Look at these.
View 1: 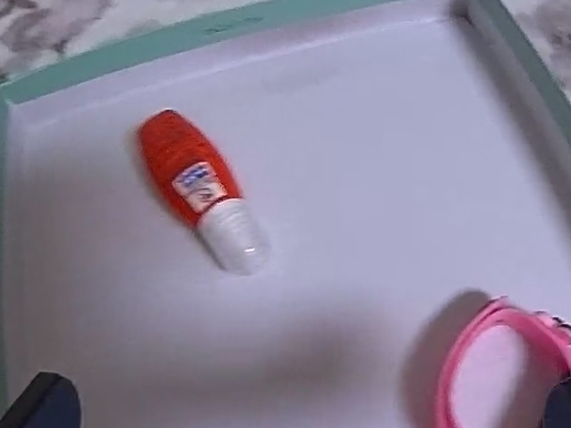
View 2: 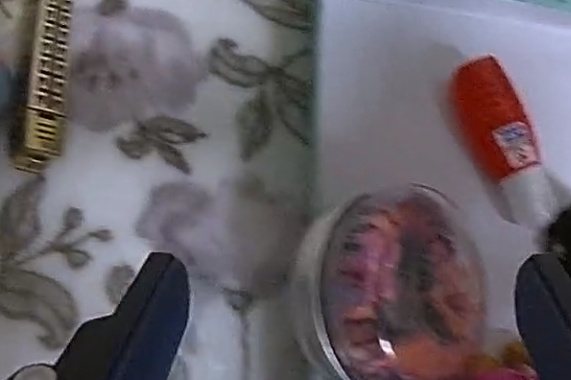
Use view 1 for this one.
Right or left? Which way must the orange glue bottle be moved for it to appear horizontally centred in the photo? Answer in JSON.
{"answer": "right"}

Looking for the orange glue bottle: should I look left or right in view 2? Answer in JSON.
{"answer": "right"}

